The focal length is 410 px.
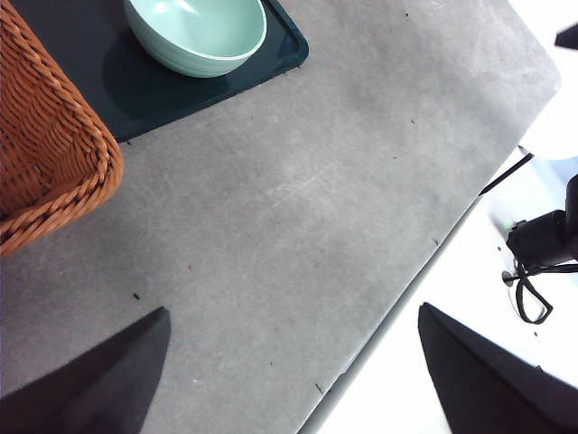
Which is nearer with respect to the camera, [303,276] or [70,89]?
[70,89]

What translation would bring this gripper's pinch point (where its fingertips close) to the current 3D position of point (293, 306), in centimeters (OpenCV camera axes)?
(-0.3, 4.5, 22.1)

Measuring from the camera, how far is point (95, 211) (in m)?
0.295

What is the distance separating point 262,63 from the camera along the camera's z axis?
424 millimetres

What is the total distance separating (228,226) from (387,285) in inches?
6.65

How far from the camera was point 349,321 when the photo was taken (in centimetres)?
36.6

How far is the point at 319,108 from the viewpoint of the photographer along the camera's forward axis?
1.467ft

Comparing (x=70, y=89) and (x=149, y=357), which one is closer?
(x=149, y=357)

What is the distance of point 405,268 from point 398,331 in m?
0.066

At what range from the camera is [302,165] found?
406 millimetres

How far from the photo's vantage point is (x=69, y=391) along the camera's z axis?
0.078 meters

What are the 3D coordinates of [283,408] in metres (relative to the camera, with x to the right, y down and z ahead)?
(-0.010, 0.143, 0.309)

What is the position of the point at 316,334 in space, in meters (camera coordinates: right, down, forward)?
(0.017, 0.098, 0.345)

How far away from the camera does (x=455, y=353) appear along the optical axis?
0.096 meters

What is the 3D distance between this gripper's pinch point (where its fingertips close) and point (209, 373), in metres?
0.198

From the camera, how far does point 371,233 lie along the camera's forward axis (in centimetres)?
41.7

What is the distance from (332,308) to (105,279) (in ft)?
0.610

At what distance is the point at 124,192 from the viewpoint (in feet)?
1.017

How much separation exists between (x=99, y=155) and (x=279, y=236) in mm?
164

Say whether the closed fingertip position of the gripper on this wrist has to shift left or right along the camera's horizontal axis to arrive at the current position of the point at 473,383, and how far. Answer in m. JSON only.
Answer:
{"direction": "right", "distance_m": 0.038}

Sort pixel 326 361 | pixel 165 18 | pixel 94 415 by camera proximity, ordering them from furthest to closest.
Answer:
pixel 165 18, pixel 326 361, pixel 94 415

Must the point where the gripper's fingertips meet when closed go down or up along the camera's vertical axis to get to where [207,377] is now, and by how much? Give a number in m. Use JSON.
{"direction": "down", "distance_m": 0.084}

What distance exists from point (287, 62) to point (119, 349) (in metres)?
0.398

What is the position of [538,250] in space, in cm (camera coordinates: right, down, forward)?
(28.5, 3.8, 48.4)

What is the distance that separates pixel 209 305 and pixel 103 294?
0.073 m

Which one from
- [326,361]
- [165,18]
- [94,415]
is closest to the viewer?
[94,415]
